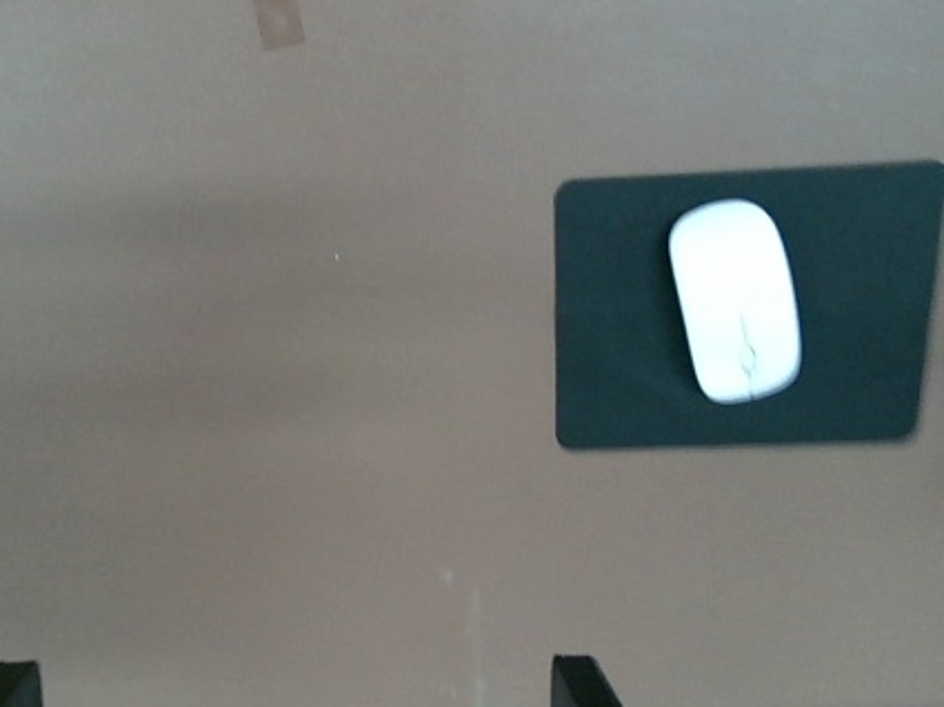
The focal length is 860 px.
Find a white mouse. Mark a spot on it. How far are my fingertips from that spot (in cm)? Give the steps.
Where the fingertips would meet: pixel (301, 673), depth ≈ 16.4 cm
White mouse: pixel (727, 247), depth ≈ 45.7 cm
Forward = object depth − fingertip depth = 45.7 − 16.4 = 29.3 cm
Right of the fingertips ≈ 20.8 cm
Down from the fingertips ≈ -11.5 cm
Total distance = √(forward² + right² + down²) = √(29.3² + 20.8² + (-11.5)²) = 37.7 cm
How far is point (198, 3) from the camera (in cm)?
45.8
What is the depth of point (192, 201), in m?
0.493
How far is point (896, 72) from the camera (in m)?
0.433
